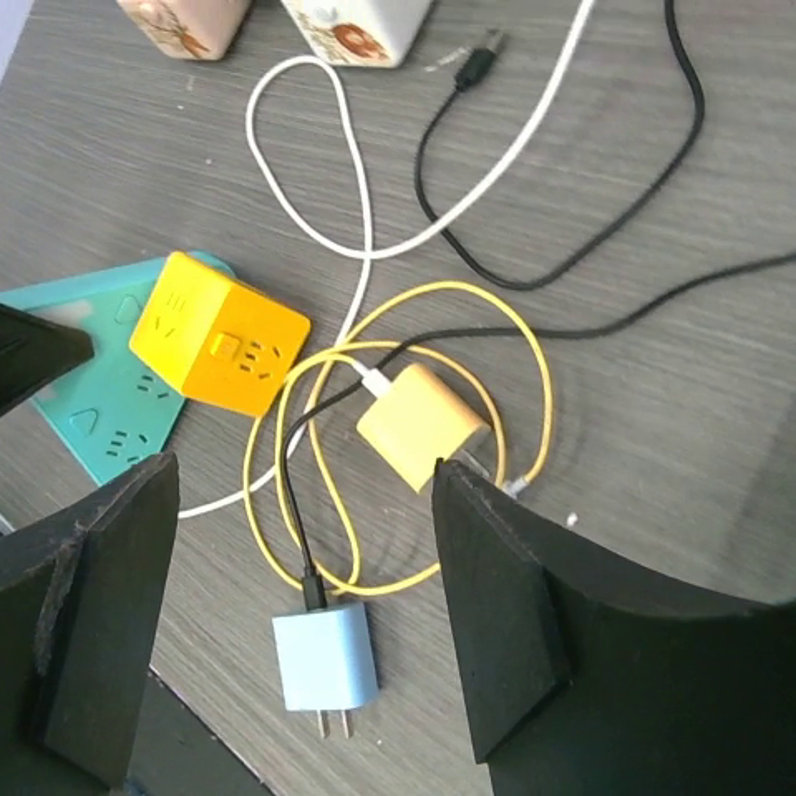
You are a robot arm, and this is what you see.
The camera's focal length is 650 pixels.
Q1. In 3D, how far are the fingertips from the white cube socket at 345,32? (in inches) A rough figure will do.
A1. 11 inches

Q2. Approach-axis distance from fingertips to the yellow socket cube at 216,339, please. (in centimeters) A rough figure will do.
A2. 14 centimeters

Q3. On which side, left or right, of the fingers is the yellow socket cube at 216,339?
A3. Left

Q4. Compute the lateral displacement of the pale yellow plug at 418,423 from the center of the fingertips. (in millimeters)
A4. 48 millimeters right

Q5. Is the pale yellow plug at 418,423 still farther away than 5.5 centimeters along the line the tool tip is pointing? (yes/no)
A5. Yes

